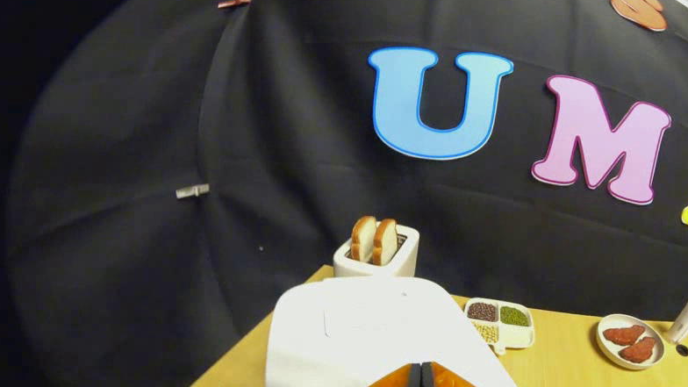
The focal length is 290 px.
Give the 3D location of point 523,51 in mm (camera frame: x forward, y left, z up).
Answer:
(470, -366, 398)

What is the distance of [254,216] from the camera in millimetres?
838

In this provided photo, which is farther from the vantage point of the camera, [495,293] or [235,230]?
[235,230]

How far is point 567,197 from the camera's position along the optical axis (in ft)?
1.634

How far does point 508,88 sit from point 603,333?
0.682 m

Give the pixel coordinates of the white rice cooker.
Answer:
(371,347)

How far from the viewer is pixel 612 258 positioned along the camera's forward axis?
17.76 inches

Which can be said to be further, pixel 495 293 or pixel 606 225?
pixel 495 293

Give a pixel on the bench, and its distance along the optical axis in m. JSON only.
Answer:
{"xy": [573, 373], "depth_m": 0.278}

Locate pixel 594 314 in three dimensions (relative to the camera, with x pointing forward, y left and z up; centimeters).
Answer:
(48.5, -70.1, -37.3)

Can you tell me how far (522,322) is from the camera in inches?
17.52

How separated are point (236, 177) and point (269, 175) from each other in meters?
0.112

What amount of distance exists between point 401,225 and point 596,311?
2.130 ft

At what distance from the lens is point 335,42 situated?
67.1 cm

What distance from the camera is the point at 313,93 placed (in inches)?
28.43

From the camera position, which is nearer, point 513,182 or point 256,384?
point 256,384

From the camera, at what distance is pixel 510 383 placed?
16.1 cm

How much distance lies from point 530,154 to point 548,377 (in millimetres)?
542

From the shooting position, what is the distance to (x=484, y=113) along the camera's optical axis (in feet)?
1.818
